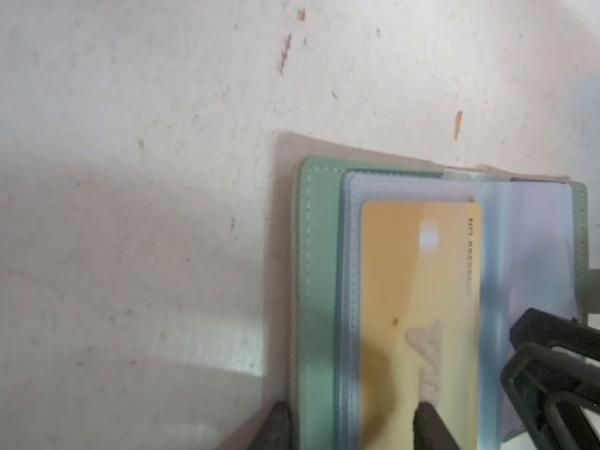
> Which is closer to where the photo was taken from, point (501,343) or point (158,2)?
Point (158,2) is the nearer one.
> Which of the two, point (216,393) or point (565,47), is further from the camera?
Point (565,47) lies farther out.
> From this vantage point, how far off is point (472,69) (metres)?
0.125 meters or so.
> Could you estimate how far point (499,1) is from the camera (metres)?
I'd say 0.130 meters.
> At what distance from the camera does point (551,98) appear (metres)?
Roughly 0.152 meters.
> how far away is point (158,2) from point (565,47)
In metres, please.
That's roughly 0.173 meters.
